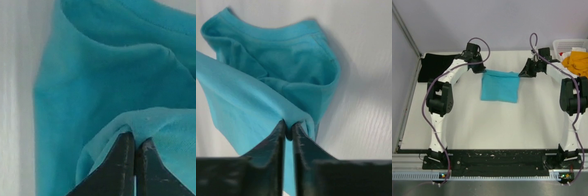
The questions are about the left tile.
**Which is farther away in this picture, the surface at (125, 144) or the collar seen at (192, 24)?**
collar seen at (192, 24)

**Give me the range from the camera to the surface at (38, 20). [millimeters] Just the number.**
209

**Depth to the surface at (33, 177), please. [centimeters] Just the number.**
24

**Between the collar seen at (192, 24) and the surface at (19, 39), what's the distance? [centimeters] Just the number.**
11

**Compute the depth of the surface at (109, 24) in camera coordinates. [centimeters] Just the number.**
22

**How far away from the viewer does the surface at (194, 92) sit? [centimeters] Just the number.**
25

